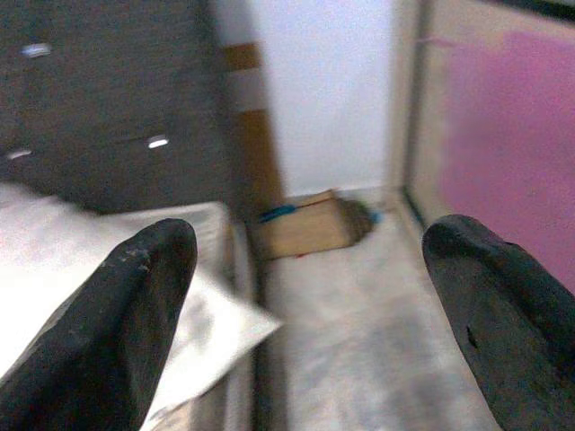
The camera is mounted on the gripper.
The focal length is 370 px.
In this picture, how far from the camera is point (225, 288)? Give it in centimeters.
Approximately 49.0cm.
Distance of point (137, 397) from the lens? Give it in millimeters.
Approximately 68mm.
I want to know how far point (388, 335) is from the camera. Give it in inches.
Approximately 36.5in.
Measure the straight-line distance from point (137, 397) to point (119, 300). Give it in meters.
Approximately 0.021m.
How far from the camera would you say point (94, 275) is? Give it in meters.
Approximately 0.067m.
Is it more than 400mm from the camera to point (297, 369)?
Yes.
